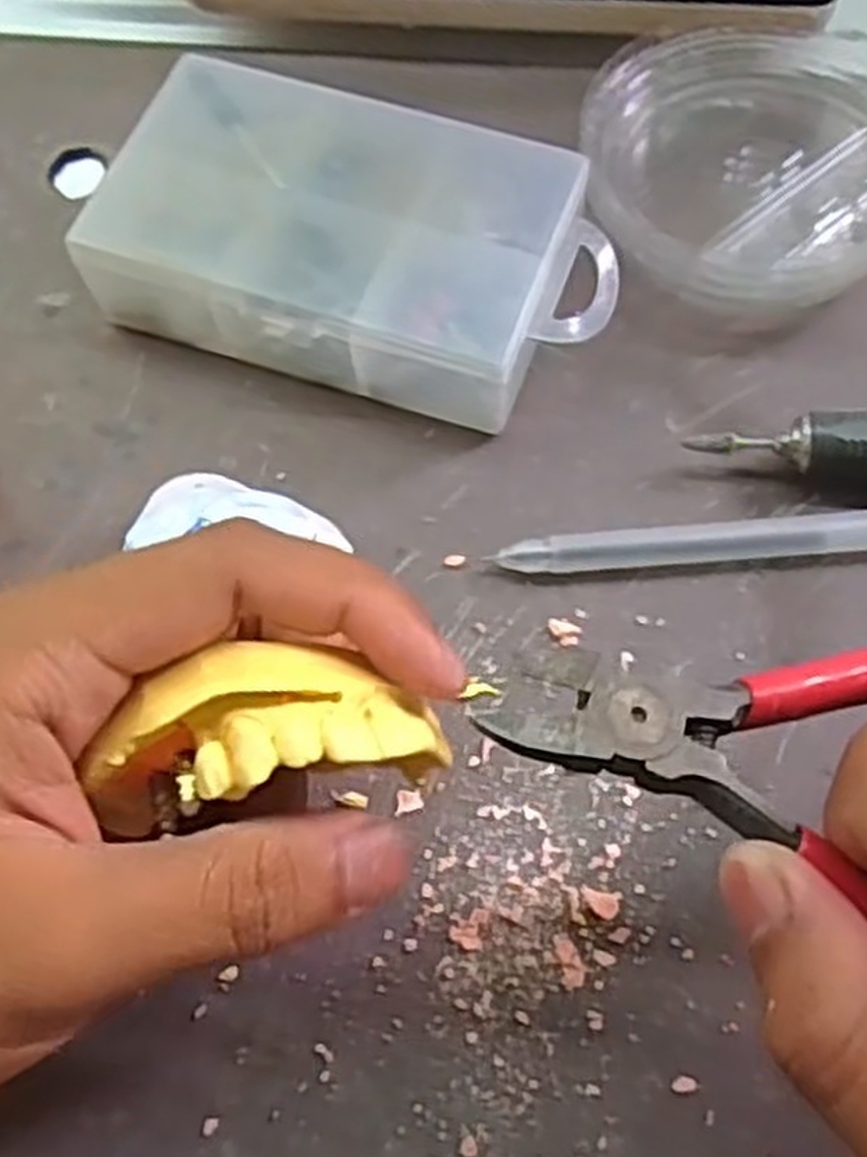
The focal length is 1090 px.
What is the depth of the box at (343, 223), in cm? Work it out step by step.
Edges: (104, 172), (611, 317)
Physical span ≈ 14.0 cm
Span in pixels = √((611 − 104)² + (317 − 172)²) = 527 px
Distance from the camera = focal length × physical span ÷ span in pixels = 1090 × 14.0 ÷ 527 = 29.0 cm
